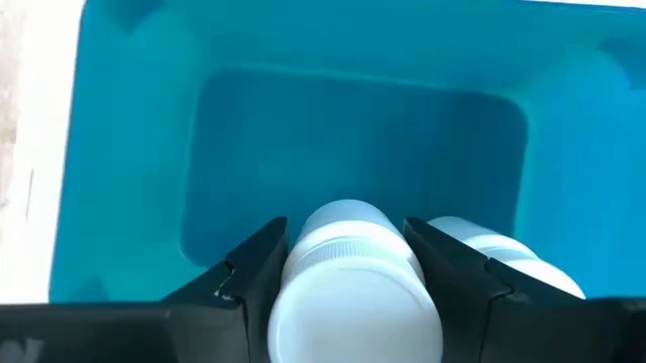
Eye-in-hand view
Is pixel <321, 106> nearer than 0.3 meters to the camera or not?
yes

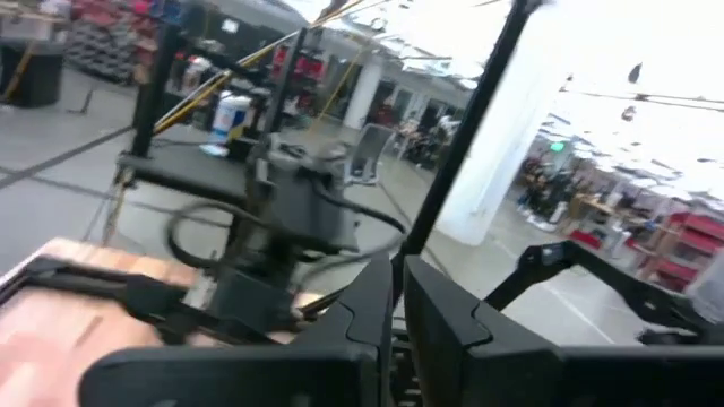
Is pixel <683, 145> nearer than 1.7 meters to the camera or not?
no

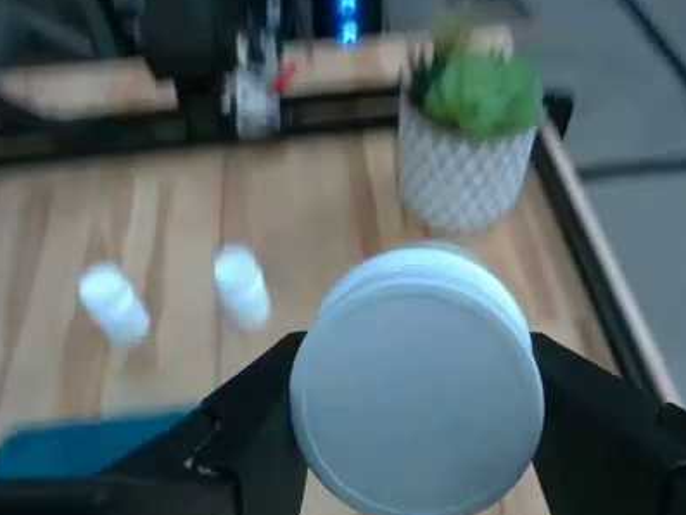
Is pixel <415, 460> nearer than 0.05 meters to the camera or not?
no

